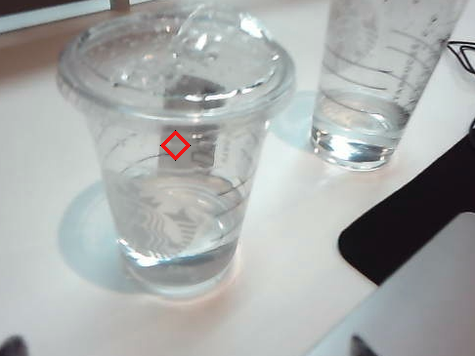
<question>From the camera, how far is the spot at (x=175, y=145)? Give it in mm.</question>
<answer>Roughly 168mm from the viewpoint.</answer>
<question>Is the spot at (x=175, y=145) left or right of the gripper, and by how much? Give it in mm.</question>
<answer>About 12mm to the left.</answer>
